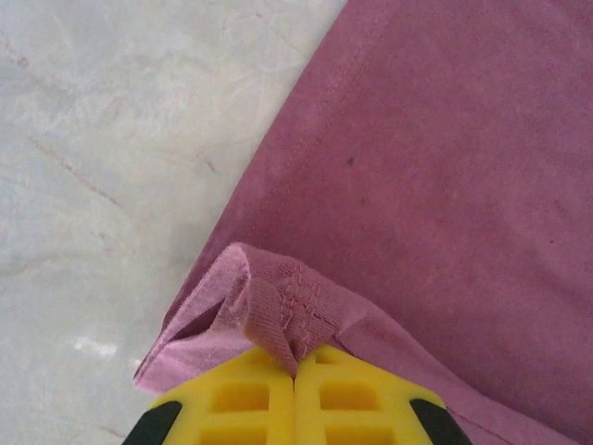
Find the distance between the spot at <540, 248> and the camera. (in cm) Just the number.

18

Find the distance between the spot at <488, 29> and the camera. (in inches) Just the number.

6

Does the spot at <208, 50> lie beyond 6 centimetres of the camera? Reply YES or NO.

YES

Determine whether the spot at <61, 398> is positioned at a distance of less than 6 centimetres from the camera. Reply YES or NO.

NO

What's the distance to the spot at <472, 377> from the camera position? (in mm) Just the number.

181

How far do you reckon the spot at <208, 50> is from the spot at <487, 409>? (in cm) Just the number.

21

